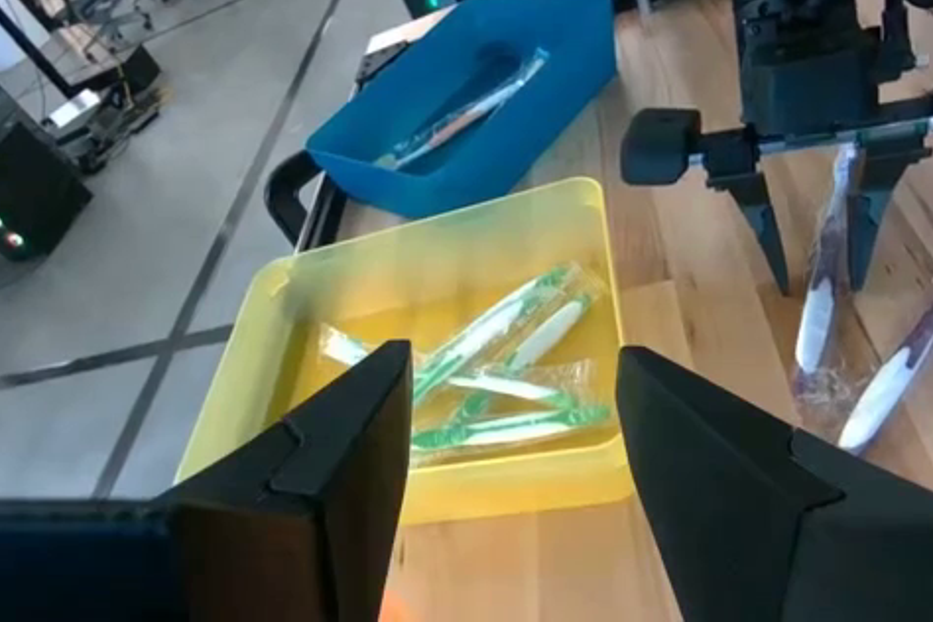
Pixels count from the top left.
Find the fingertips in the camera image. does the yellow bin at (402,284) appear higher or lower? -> higher
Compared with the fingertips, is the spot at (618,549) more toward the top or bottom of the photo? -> bottom
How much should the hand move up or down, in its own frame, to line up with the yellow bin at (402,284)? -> 11.2 centimeters down
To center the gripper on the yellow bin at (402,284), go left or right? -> left
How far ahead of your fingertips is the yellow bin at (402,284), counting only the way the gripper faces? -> 34.0 centimeters
